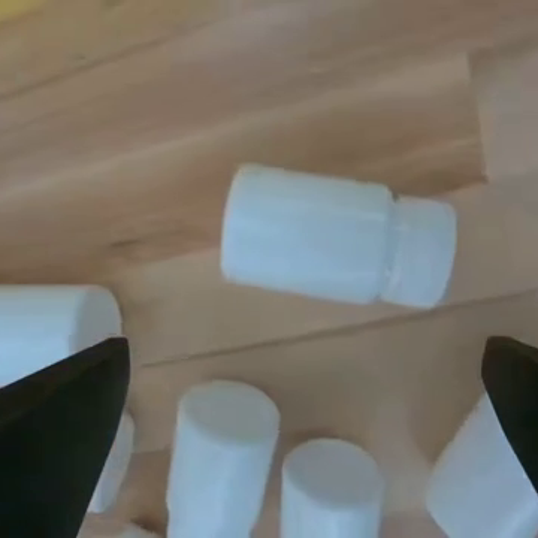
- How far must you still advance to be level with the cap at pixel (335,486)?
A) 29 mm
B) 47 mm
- B) 47 mm
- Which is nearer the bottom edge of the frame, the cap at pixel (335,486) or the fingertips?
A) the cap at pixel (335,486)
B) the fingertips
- A) the cap at pixel (335,486)
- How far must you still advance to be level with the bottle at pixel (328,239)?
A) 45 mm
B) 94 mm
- A) 45 mm
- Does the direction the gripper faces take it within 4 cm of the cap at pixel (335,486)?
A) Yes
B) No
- B) No
